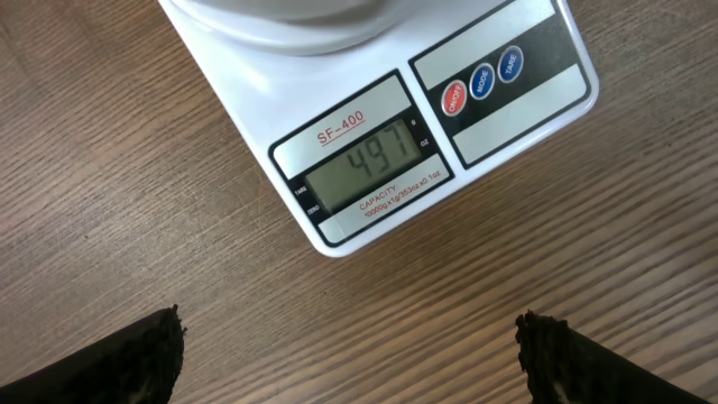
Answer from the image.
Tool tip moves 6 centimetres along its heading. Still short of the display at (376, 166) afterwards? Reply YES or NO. YES
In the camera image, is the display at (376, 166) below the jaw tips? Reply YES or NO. NO
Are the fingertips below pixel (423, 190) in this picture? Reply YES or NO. YES
